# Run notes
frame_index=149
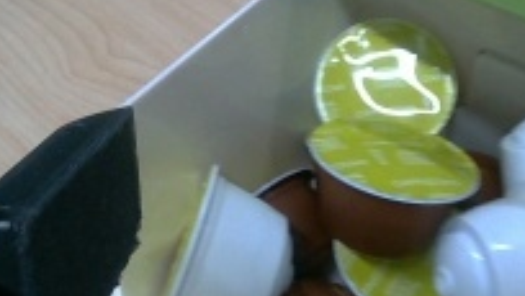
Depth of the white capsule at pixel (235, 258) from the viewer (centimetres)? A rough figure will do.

16

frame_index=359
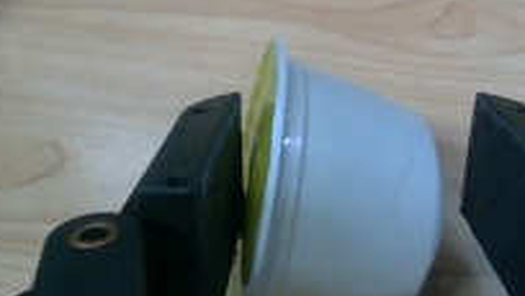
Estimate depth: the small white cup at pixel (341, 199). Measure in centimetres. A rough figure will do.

8

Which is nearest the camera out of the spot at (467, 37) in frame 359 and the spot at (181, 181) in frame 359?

spot at (181, 181) in frame 359

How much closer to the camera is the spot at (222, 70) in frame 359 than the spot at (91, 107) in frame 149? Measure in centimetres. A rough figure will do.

17

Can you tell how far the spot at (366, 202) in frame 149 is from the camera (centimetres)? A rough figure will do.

16

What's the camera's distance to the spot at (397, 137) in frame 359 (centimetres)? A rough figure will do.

8

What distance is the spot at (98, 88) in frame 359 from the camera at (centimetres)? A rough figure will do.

15

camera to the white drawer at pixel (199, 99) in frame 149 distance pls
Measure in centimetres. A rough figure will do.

18

